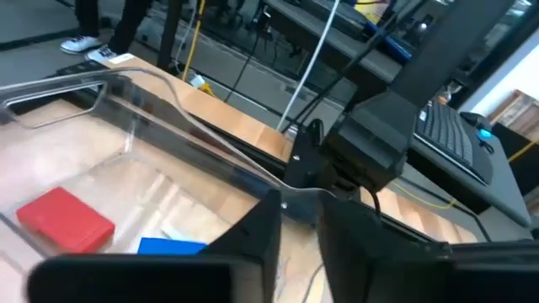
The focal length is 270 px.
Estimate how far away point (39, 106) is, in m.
0.313
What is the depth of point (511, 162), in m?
2.835
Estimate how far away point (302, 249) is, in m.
0.326
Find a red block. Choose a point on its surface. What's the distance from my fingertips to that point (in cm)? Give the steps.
Where the fingertips would meet: at (297, 202), depth ≈ 11.0 cm
Red block: at (65, 220), depth ≈ 22.3 cm
Forward = object depth − fingertip depth = 22.3 − 11.0 = 11.3 cm
Right of the fingertips ≈ -18.1 cm
Down from the fingertips ≈ 3.6 cm
Distance = √(forward² + right² + down²) = √(11.3² + (-18.1)² + 3.6²) = 21.6 cm
